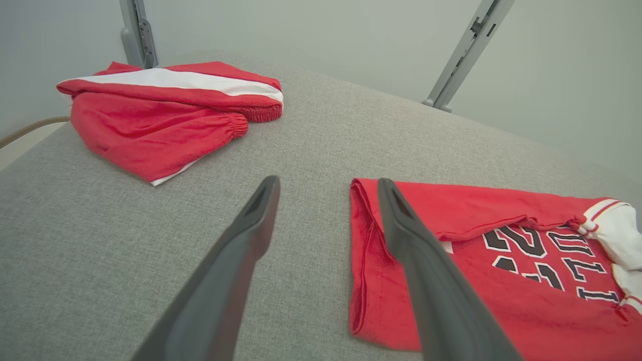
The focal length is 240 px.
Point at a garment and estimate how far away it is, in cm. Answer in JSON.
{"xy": [157, 116], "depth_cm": 25.2}
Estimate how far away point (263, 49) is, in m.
0.805
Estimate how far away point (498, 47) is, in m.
0.706
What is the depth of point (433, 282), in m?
0.063
